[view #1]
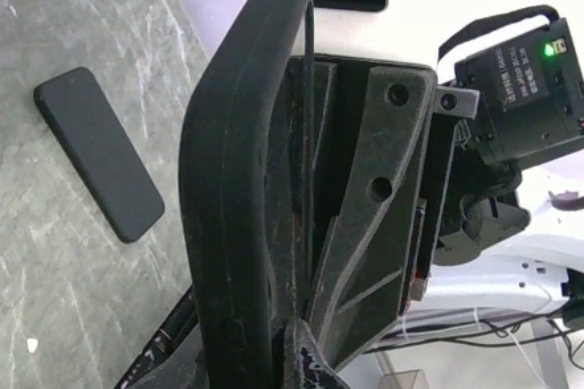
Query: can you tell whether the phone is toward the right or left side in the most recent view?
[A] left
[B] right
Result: [A] left
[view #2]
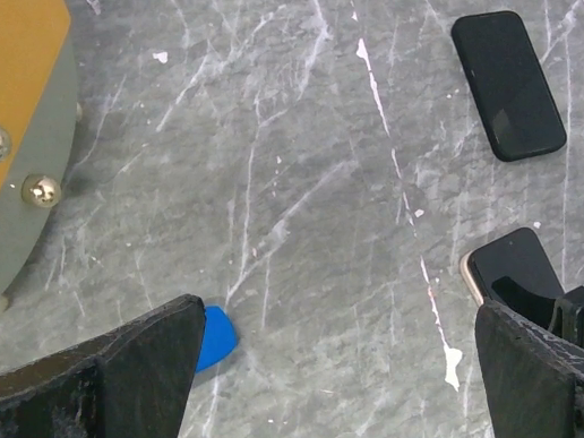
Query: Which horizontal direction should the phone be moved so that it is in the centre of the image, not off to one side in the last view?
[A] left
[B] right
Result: [A] left
